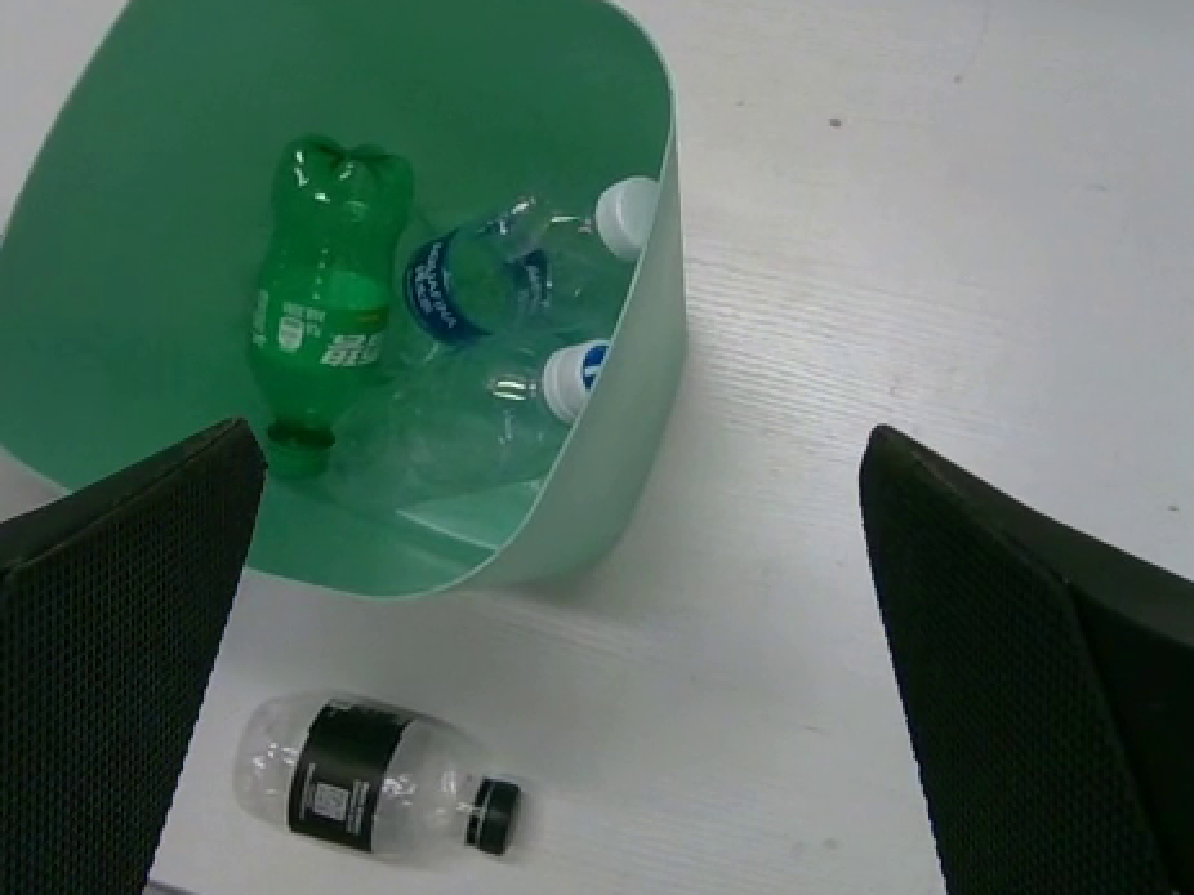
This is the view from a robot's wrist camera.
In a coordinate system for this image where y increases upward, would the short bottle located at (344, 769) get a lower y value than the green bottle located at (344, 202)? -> yes
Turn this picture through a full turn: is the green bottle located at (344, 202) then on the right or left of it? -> left
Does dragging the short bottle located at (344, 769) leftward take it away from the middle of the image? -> yes
